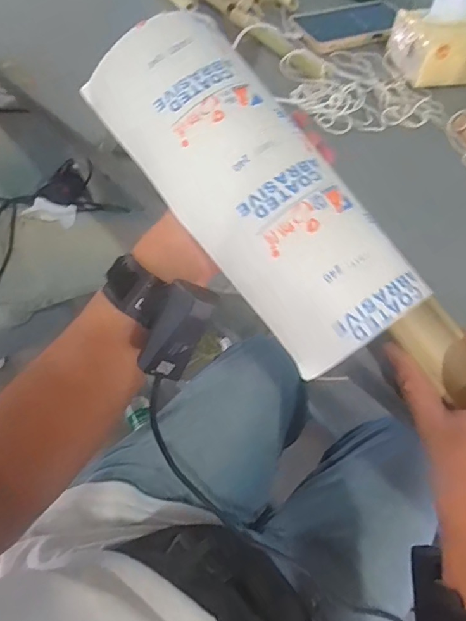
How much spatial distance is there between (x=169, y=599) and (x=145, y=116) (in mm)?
338

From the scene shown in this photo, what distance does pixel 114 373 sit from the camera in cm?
33.1

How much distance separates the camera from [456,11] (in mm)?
506

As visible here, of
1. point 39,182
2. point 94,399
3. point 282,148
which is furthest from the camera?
point 39,182

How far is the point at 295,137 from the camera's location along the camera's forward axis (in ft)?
1.023

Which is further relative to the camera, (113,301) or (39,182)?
(39,182)

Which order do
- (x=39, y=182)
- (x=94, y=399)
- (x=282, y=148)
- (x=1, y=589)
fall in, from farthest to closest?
(x=39, y=182) > (x=94, y=399) > (x=282, y=148) > (x=1, y=589)

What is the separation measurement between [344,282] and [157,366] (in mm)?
137

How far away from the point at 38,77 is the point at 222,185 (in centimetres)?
92.8

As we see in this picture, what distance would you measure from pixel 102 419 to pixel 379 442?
401mm

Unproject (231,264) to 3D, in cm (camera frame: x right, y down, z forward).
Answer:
(-0.1, -3.1, 29.9)

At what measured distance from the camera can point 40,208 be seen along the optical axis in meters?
0.724

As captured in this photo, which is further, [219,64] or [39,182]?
[39,182]

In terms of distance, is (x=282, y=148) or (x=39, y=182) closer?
(x=282, y=148)

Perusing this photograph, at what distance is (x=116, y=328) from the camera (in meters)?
0.327

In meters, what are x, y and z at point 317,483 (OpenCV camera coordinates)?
(0.109, 0.224, 0.582)

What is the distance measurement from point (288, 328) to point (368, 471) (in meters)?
0.351

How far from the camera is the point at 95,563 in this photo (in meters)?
0.339

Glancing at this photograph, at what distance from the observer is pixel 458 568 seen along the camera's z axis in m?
0.257

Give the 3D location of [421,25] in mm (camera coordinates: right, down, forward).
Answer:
(212, -320, 506)

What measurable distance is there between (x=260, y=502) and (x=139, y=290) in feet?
1.191

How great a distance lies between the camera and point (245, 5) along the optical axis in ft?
1.975

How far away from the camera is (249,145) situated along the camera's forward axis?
301 millimetres
